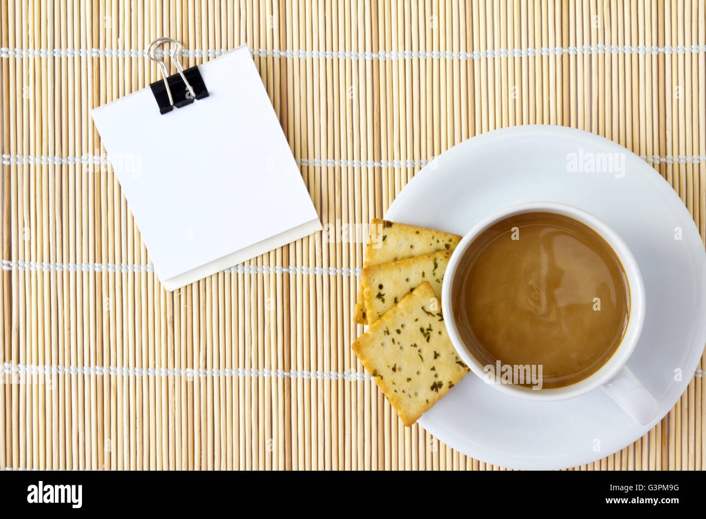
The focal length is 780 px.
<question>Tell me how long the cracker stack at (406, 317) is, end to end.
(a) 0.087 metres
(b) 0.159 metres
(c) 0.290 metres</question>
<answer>a</answer>
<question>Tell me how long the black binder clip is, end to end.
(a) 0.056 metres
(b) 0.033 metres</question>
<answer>b</answer>
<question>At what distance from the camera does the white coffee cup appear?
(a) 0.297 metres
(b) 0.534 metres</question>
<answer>a</answer>
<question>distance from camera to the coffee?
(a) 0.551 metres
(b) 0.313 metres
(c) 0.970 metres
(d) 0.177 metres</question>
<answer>b</answer>
